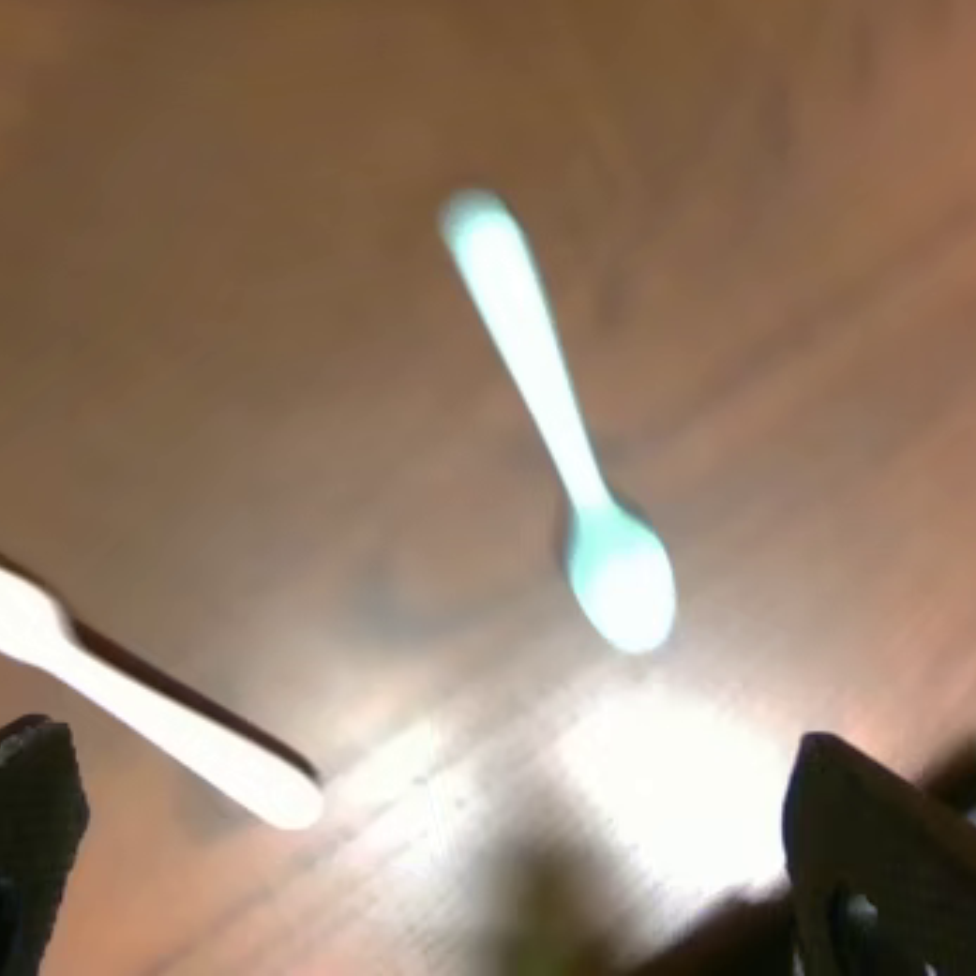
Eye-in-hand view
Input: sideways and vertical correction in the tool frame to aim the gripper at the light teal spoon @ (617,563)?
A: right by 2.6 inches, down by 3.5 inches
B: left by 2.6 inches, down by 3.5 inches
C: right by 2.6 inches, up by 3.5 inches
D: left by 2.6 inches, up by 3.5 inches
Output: A
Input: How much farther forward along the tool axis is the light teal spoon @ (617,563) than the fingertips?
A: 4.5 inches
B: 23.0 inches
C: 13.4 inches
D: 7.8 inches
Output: D
